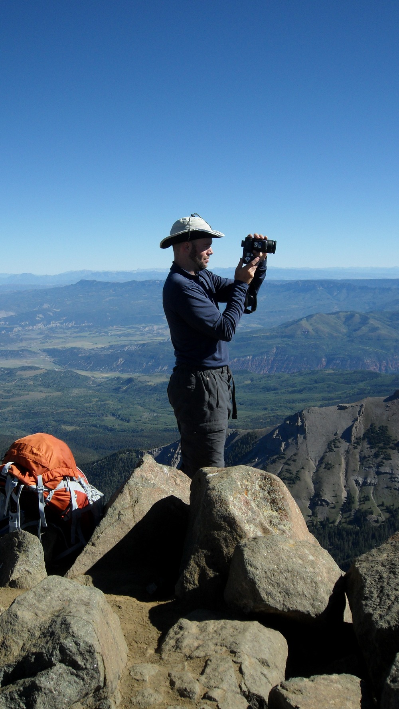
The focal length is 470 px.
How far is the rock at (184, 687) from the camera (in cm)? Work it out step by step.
Edge pixels: (170, 672), (196, 700)
Actual size ~ 32.1 cm
Size in pixels = sqrt((196 - 170)**2 + (700 - 672)**2) = 38 px
Distance = focal length * actual size / size in pixels = 470 * 32.1 / 38 = 397.0 cm
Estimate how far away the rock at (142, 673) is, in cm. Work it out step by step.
Edge pixels: (129, 670), (158, 670)
Actual size ~ 26.3 cm
Size in pixels = 158 - 129 = 29 px
Distance = focal length * actual size / size in pixels = 470 * 26.3 / 29 = 426.2 cm
